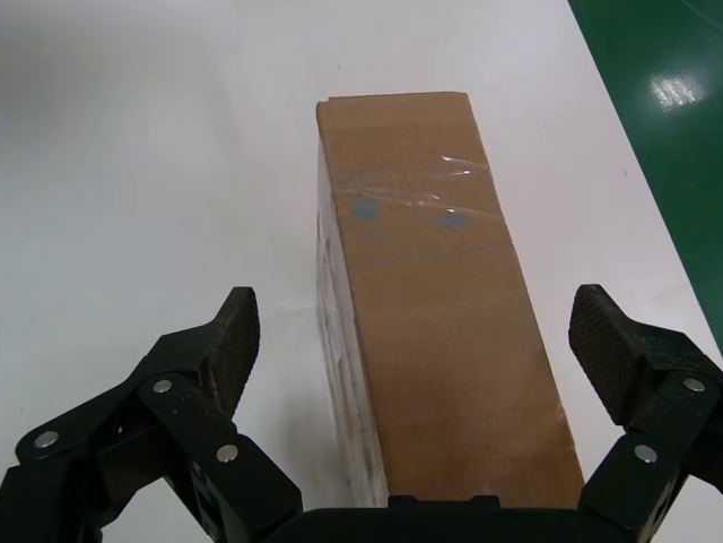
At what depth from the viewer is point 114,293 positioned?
0.392 meters

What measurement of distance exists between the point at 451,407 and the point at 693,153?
43.8 cm

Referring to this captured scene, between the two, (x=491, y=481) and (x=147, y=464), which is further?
(x=491, y=481)

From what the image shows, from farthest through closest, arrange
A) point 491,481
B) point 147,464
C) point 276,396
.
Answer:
point 276,396 → point 491,481 → point 147,464

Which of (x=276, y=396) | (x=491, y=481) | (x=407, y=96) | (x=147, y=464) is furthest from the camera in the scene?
(x=276, y=396)

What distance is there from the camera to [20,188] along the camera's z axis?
41.9cm

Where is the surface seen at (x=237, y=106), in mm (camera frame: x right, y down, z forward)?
(-110, -147, 448)

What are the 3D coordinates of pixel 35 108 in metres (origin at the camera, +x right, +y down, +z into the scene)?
(-0.286, -0.143, 0.445)

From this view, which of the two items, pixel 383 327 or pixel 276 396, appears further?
pixel 276 396

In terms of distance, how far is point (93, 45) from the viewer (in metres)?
0.468

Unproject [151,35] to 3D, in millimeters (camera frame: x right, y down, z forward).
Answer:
(-196, -221, 472)

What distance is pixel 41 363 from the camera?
373 mm

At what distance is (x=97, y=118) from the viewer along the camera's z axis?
1.454 feet

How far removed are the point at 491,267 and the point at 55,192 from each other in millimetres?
403

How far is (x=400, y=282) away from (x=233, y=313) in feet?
0.157

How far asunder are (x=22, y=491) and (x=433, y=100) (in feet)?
0.490

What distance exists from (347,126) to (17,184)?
382mm

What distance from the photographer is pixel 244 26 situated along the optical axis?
18.73 inches

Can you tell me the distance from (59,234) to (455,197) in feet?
1.217

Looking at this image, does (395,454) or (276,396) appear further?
(276,396)

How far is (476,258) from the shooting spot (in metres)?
0.148

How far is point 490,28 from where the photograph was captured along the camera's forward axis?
47.8 centimetres

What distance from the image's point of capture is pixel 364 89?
0.455 meters
